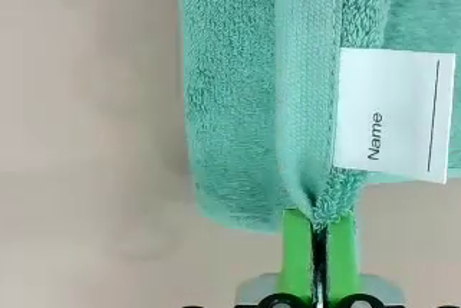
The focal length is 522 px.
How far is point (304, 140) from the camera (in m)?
0.143
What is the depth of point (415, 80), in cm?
13.2
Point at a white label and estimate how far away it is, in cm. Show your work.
Pixel: (394, 118)
Opposite edges: (337, 110), (450, 118)
Apparent size = sqrt((450 - 337)**2 + (118 - 110)**2) = 113 px
Actual size ~ 3.0 cm
Distance from the camera = focal length * actual size / apparent size = 522 * 3.0 / 113 = 13.9 cm
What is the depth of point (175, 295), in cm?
25.5
